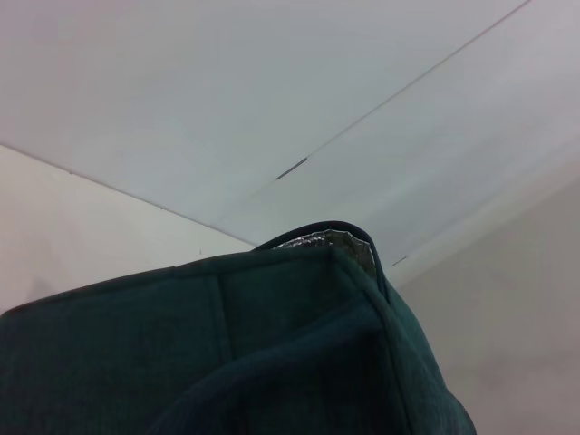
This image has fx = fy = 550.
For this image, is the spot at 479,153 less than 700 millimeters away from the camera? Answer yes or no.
No
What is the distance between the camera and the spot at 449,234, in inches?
49.5
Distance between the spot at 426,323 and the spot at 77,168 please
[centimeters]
122.0
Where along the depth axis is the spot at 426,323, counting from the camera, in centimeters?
149.9
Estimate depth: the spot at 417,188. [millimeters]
876
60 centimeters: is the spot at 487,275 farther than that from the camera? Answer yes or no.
Yes
